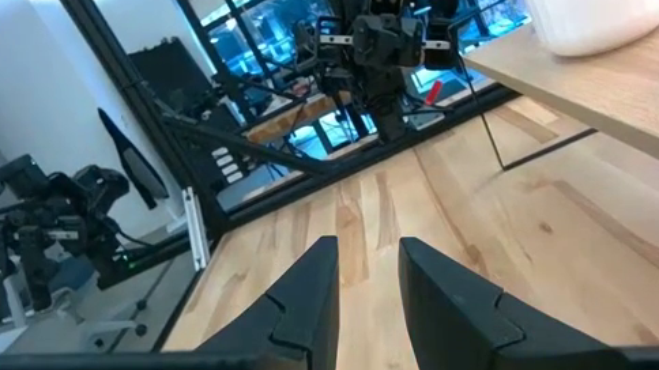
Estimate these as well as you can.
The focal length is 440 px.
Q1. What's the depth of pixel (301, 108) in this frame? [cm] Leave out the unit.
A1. 178.0

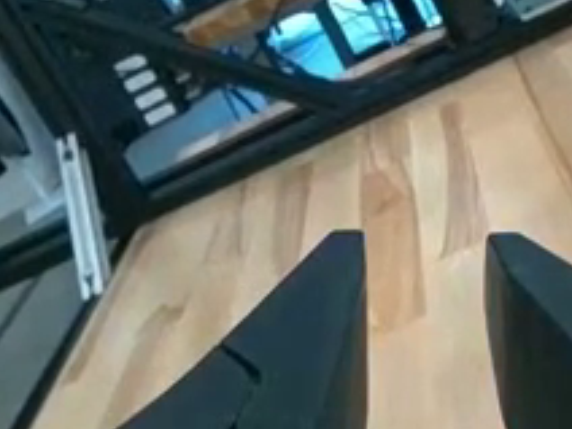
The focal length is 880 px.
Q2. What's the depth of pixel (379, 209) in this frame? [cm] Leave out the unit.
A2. 60.8

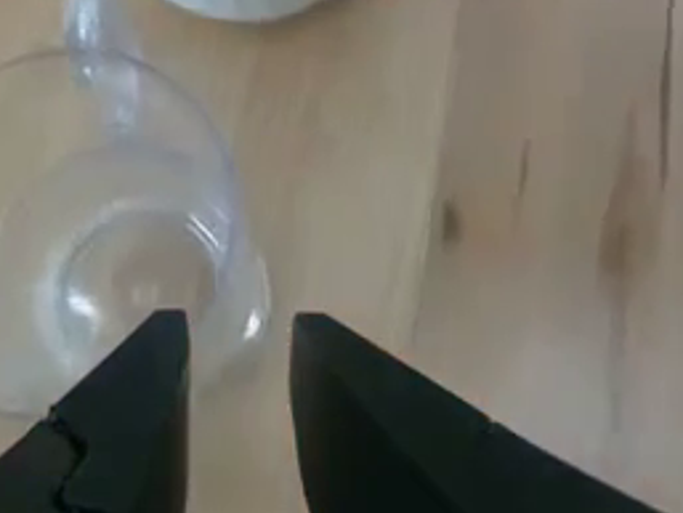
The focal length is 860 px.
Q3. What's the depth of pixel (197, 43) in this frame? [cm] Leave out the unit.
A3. 25.4

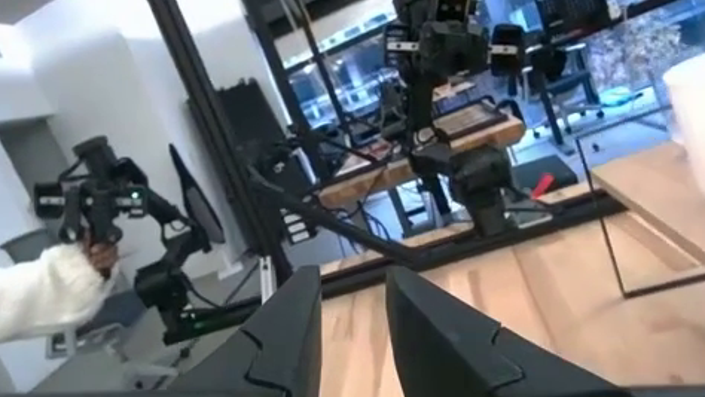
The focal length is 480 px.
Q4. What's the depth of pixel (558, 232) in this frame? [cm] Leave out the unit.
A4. 74.2

